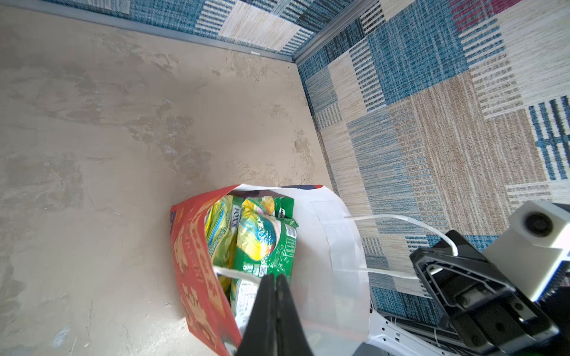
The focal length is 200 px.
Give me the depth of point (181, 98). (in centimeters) about 44.7 cm
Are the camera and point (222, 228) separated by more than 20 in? no
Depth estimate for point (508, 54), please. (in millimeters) about 437 mm
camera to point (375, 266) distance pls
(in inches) about 30.7 in
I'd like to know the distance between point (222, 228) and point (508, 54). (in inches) about 26.9 in
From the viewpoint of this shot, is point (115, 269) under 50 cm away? yes
